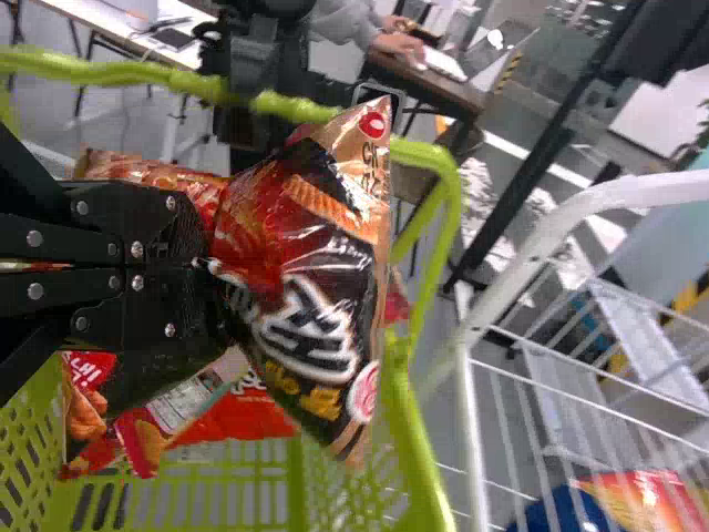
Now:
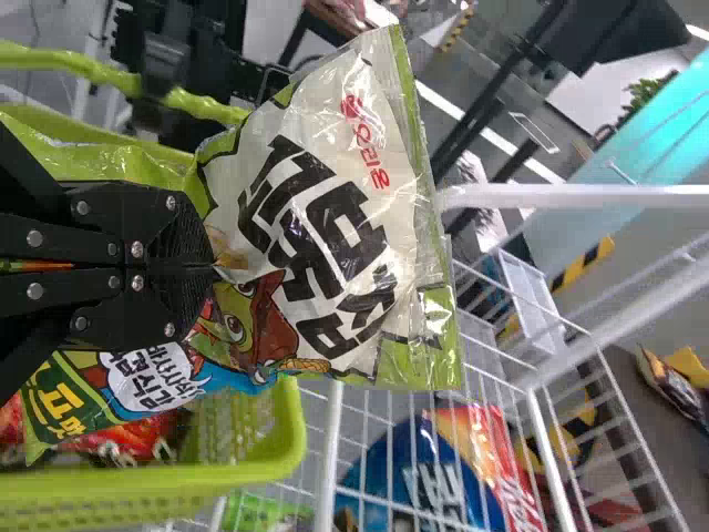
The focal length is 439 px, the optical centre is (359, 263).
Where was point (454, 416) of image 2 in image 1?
[618, 483]
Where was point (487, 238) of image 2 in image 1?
[570, 274]
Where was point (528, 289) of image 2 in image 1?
[634, 327]
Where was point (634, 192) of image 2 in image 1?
out of view
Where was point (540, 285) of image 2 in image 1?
[646, 320]
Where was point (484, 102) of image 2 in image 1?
[554, 131]
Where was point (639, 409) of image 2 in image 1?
out of view
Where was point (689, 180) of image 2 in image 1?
out of view
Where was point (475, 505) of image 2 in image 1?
out of view
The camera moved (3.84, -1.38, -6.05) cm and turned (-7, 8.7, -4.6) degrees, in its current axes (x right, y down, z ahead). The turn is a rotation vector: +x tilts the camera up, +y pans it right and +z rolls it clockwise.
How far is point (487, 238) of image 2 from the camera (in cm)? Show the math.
Same point in image 1: (570, 274)
Lens distortion: small
Corrected for the turn = (570, 274) rotated by (7, -8.7, 4.6) degrees = (494, 235)
Disparity in x = 494 - 487 = 7 px, too small to triangulate
Estimated depth ≈ 318.4 cm
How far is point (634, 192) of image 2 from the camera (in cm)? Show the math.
Same point in image 1: out of view, so can't triangulate
Estimated depth ≈ 33.8 cm
